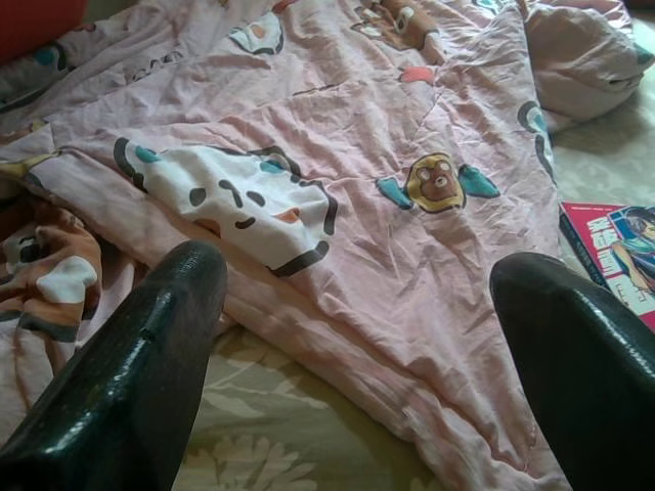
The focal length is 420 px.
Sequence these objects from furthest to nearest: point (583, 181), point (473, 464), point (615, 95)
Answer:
1. point (615, 95)
2. point (583, 181)
3. point (473, 464)

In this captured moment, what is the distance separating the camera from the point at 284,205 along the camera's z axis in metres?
0.386

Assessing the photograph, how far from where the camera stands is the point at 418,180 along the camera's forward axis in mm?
447

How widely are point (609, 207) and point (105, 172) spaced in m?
0.549

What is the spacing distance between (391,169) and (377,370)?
23.3 cm

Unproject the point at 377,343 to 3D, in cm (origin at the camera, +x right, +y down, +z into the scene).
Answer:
(3.8, 7.5, 32.1)

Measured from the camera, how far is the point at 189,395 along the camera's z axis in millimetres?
78

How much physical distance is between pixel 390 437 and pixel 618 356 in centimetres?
27.7

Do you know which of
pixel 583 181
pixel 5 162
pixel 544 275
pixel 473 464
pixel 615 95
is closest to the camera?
pixel 544 275

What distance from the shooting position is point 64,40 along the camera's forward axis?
628 mm

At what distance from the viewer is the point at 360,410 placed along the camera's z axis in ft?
1.032

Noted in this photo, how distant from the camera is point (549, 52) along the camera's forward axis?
0.587 meters

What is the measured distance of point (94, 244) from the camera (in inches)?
13.12

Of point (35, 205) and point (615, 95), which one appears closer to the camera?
point (35, 205)

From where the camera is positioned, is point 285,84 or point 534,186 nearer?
point 534,186

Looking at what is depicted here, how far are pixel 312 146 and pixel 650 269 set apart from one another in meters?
0.381

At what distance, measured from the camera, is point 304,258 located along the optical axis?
33.9cm

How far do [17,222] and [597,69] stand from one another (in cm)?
72.2

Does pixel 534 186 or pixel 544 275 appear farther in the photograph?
pixel 534 186

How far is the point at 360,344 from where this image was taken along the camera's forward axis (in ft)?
1.066

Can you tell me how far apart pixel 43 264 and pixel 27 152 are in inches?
7.64

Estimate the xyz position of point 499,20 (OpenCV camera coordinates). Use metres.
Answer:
(0.241, -0.319, 0.573)

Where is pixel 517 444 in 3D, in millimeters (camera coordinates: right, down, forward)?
(136, 142, 294)
